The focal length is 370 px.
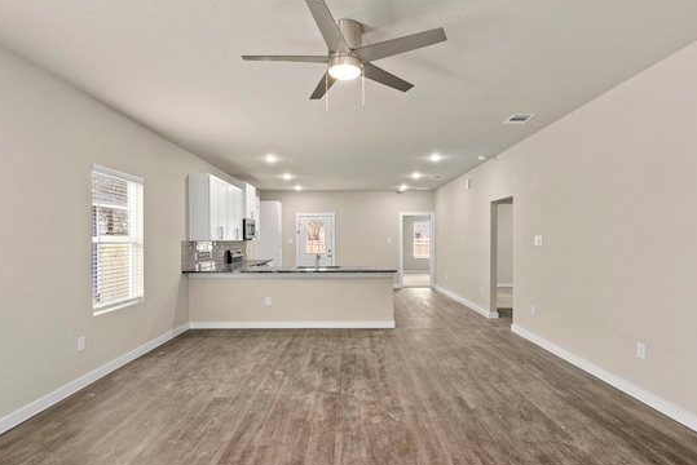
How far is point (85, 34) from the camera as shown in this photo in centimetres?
234

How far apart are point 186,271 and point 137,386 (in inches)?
90.1

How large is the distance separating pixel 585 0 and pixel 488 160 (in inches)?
165

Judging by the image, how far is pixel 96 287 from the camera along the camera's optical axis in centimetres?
350

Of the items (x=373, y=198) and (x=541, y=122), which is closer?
(x=541, y=122)

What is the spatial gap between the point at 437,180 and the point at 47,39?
22.7ft

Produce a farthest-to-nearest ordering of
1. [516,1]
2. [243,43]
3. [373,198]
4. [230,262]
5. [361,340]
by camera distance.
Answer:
[373,198] > [230,262] > [361,340] > [243,43] > [516,1]

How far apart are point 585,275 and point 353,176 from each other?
4717mm

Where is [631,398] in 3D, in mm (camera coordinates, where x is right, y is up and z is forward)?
(2277, -1340, 2985)

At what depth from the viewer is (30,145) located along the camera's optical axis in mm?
2730

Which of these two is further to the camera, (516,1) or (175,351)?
(175,351)

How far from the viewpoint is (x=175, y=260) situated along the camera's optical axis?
5004 mm

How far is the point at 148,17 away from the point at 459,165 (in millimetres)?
5419

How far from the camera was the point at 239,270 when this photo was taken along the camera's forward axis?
5583 mm

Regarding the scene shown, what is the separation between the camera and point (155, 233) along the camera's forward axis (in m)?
4.51

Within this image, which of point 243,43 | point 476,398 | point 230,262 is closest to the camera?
point 243,43

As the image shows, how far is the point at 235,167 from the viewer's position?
21.7ft

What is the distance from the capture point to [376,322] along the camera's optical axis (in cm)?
545

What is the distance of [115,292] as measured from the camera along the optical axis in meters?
3.82

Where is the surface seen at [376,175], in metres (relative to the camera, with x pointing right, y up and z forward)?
(0.56, 1.13, 7.39)

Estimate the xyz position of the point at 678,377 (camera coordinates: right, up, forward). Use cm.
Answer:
(233, -103, 263)

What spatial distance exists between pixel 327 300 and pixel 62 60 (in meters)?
4.00

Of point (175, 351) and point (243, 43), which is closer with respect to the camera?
point (243, 43)
